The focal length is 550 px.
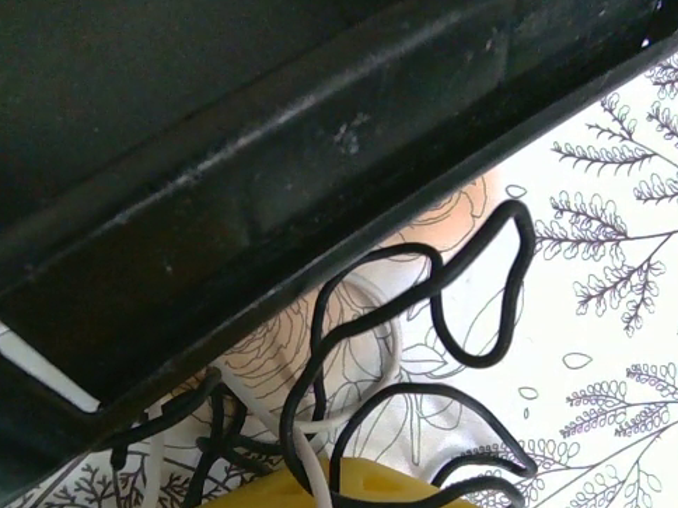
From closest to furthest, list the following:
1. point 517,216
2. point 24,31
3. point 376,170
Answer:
point 376,170, point 24,31, point 517,216

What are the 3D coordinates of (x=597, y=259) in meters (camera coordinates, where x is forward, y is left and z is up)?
(0.116, -0.054, -0.001)

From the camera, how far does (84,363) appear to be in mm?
50

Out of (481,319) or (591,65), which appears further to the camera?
(481,319)

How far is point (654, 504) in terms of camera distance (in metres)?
0.114

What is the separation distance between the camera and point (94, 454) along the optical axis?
0.276 ft

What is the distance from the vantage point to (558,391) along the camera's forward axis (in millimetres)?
110

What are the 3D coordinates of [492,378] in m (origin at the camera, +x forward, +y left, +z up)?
(0.106, -0.030, -0.024)

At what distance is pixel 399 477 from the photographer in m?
0.081

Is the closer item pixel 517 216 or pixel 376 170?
pixel 376 170

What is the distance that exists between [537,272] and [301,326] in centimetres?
5.0

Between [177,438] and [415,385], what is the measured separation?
0.143 ft

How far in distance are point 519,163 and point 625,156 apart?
2.7cm

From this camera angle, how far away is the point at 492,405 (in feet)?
0.346

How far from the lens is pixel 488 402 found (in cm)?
10.5

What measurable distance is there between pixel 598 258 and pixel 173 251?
0.096 metres

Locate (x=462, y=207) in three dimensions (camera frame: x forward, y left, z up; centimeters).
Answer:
(10.8, -2.4, 0.9)

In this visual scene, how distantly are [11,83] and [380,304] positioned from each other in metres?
0.072

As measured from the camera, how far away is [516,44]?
0.212ft

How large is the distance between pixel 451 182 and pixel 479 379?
52 millimetres

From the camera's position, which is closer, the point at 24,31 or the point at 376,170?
the point at 376,170

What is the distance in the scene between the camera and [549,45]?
0.225 feet

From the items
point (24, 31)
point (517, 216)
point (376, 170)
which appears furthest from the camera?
point (517, 216)
